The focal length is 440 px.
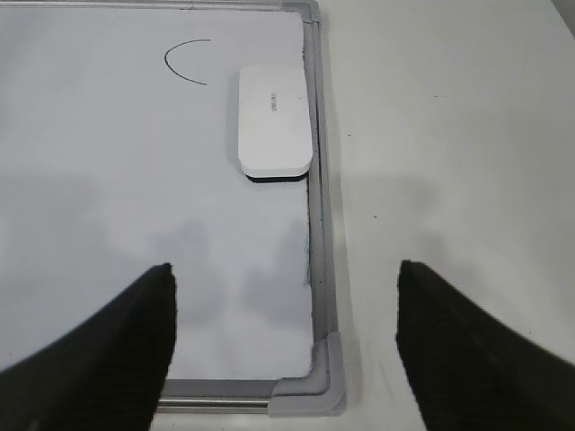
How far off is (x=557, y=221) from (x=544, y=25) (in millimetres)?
287

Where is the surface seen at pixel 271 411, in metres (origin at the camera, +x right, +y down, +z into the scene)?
(-0.010, 0.124, 0.258)

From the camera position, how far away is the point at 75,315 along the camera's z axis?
29.6cm

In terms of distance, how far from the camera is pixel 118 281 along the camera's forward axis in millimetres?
311

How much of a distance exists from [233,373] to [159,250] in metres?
0.106

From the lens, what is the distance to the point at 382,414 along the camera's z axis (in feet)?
0.905

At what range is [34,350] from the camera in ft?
0.926

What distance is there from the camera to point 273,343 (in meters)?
0.287

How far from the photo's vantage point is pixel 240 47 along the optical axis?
472 millimetres

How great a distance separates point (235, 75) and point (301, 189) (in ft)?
0.512

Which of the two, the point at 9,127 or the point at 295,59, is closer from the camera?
the point at 9,127

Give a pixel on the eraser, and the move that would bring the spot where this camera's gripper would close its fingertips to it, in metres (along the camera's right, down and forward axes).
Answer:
(274, 120), offset (-0.011, -0.090, 0.242)

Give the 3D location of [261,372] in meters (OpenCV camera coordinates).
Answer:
(-0.017, 0.108, 0.276)

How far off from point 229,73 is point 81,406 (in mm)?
410

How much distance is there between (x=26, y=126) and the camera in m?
0.395

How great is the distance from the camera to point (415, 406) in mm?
279

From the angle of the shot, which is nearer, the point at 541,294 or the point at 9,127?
the point at 541,294
